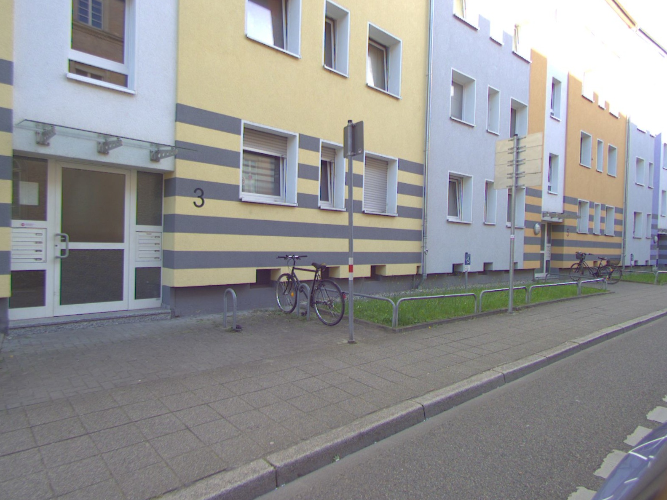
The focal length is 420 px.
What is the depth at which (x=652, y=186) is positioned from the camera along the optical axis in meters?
24.0

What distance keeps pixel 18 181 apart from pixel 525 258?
1455 centimetres

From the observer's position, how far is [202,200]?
6654 mm

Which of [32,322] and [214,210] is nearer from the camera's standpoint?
[32,322]

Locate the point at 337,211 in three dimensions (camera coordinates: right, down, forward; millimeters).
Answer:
(80, -797, 8910)

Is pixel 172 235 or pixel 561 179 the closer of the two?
pixel 172 235

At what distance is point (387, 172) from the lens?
10449mm

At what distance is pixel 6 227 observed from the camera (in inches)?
191

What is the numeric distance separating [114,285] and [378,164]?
6.48 metres

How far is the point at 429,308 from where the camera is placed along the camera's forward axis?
7810mm

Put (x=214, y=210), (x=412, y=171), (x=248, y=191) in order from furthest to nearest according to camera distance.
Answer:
(x=412, y=171) → (x=248, y=191) → (x=214, y=210)

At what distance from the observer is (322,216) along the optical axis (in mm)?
8588

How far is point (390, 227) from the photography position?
10184mm

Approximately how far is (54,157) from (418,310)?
6068 millimetres

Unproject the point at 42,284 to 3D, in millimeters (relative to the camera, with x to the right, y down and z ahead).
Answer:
(-4014, 451, 5520)

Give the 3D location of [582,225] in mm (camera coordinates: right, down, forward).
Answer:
(10883, -1052, 19103)

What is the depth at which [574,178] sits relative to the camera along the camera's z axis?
57.4 ft

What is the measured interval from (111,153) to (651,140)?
90.2 feet

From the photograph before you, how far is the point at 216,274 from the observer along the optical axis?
690 cm

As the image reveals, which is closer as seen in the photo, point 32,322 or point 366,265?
point 32,322

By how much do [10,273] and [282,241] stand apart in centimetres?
427

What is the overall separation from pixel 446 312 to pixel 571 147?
12.9 metres

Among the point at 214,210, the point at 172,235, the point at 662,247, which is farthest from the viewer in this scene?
the point at 662,247
